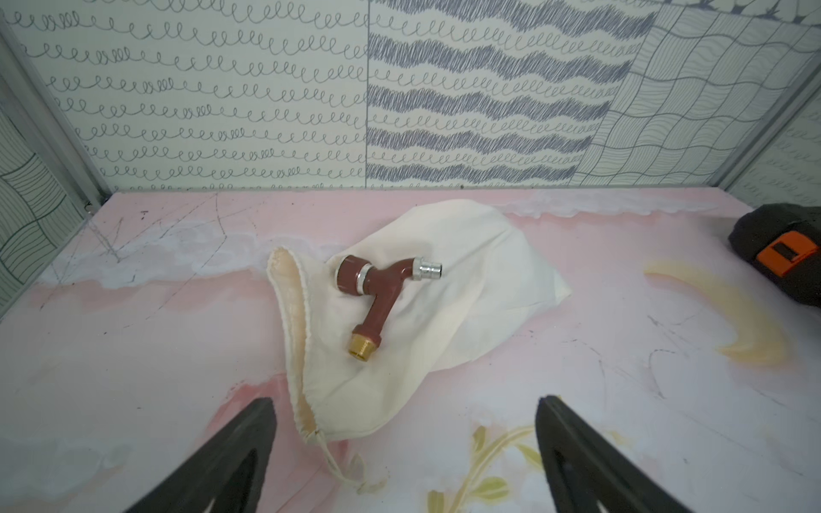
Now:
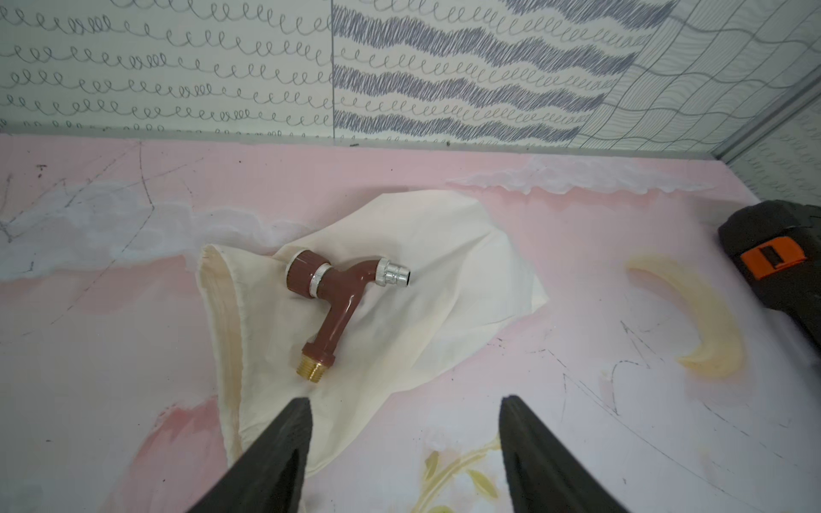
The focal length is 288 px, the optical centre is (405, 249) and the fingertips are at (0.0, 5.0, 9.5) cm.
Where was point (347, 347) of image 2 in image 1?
[391, 331]
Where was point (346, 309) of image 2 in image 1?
[388, 299]
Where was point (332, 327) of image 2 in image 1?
[377, 313]
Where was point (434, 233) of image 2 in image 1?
[460, 233]
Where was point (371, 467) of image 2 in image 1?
[421, 437]
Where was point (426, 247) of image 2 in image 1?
[454, 245]
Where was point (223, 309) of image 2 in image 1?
[290, 292]
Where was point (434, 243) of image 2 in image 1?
[461, 242]
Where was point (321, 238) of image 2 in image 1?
[363, 245]
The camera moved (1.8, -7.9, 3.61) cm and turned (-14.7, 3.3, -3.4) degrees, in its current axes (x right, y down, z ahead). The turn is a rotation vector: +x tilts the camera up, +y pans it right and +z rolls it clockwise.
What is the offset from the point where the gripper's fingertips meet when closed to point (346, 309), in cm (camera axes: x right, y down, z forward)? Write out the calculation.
In image 1: (388, 299)
Lens distortion: small
Corrected for the turn = (388, 299) rotated by (14.7, -3.3, 3.4) degrees = (371, 223)
Shift in y = 223 - 309 = -86 px
Pixels from centre = 223 - 249 = -26 px
Depth = (focal length * move down - pixels from centre * move ahead) / shift = (288 * (-7.9) - (-26) * 3.61) / (-86) = (-2275.2 - (-93.86)) / (-86) = -2181.34 / (-86) = 25.4 cm
Right of the camera: about -5.2 cm
Down from the camera: about 4.9 cm
Offset = (right, down, depth) - fingertips = (-5.2, 4.9, 25.4) - (0.0, 5.0, 9.5) = (-5.2, -0.1, 15.9) cm
Between the fingers? no
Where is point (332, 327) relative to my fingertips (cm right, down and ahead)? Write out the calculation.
In image 1: (377, 313)
Lens distortion: small
Corrected for the turn = (377, 313) rotated by (14.7, -3.3, 3.4) degrees = (359, 236)
Shift in y = 236 - 327 = -91 px
Pixels from centre = 236 - 249 = -13 px
Depth = (focal length * move down - pixels from centre * move ahead) / shift = (288 * (-7.9) - (-13) * 3.61) / (-91) = (-2275.2 - (-46.93)) / (-91) = -2228.27 / (-91) = 24.5 cm
Right of the camera: about -6.2 cm
Down from the camera: about 6.2 cm
Offset = (right, down, depth) - fingertips = (-6.2, 6.2, 24.5) - (0.0, 5.0, 9.5) = (-6.2, 1.2, 15.0) cm
Between the fingers? no
